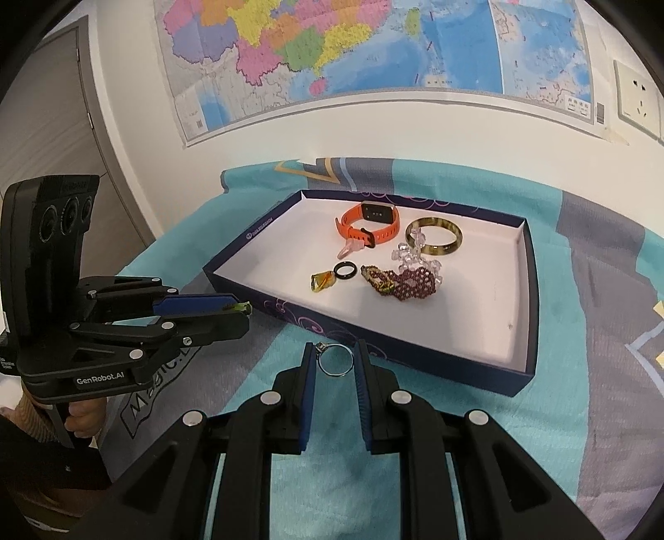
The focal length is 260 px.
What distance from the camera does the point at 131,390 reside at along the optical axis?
84mm

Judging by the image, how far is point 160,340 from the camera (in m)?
0.105

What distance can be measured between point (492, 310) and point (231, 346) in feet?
0.728

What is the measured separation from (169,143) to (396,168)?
2.526 ft

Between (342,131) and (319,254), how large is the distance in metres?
0.237

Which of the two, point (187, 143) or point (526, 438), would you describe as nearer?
point (526, 438)

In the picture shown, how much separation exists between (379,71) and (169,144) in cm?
74.8

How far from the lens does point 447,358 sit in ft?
0.434

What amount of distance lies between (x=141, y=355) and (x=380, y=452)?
0.344 ft

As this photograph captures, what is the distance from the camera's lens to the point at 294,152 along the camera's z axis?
0.436 metres

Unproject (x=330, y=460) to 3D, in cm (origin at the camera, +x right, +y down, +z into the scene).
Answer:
(-0.2, 10.3, 12.7)

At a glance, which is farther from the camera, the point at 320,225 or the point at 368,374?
the point at 320,225

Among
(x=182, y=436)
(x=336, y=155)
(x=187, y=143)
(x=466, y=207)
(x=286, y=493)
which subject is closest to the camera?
(x=182, y=436)

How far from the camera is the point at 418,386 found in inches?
5.92

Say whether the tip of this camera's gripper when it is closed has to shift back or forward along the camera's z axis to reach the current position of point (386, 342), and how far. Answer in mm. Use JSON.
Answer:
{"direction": "forward", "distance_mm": 24}

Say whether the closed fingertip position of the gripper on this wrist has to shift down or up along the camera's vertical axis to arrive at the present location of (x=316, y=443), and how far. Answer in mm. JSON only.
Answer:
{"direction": "down", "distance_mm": 60}

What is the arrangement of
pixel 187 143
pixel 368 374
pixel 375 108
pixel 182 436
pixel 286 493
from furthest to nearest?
pixel 187 143, pixel 375 108, pixel 286 493, pixel 368 374, pixel 182 436

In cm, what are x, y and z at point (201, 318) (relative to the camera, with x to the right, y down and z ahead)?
(-7.4, 1.8, 13.0)

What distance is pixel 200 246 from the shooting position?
0.355m

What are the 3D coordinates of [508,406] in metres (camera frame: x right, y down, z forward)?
(0.112, 0.077, 0.122)

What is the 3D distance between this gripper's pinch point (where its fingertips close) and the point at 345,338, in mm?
47

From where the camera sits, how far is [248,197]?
47.7 cm

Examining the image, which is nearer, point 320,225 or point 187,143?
point 320,225

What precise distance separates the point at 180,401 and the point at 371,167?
389 mm

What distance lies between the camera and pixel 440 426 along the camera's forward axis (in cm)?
6.4

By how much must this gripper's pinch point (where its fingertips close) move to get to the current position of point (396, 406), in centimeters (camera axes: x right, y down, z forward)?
(1.9, 0.2, -5.6)

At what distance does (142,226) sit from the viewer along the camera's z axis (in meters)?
1.095
